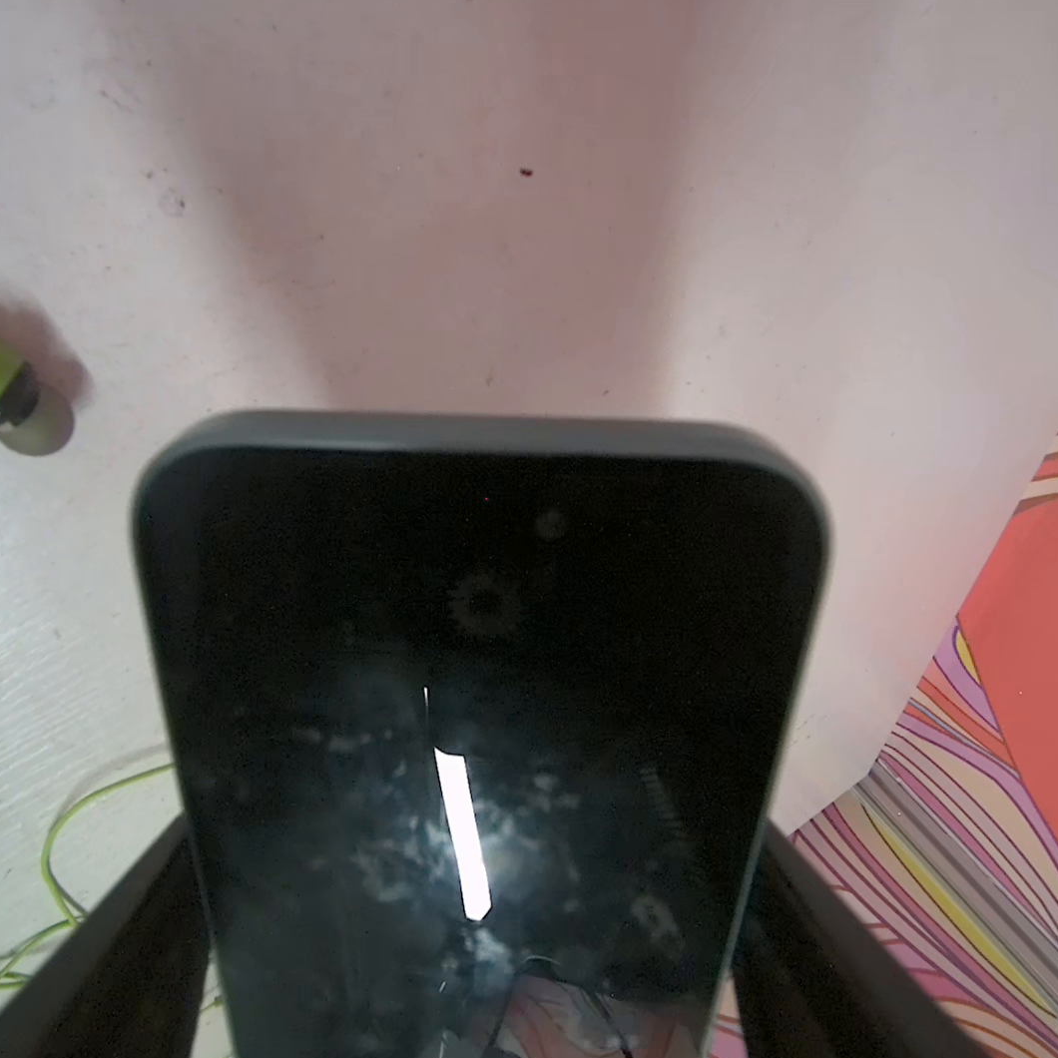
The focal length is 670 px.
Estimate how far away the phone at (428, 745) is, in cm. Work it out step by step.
Physical size ≈ 7.1 cm
Opposite edges: (170, 745), (781, 745)
Apparent size = 781 − 170 = 611 px
Distance from the camera = focal length × physical size ÷ apparent size = 670 × 7.1 ÷ 611 = 7.8 cm
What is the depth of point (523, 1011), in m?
0.093
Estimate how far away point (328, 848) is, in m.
0.084
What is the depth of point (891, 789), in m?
0.741
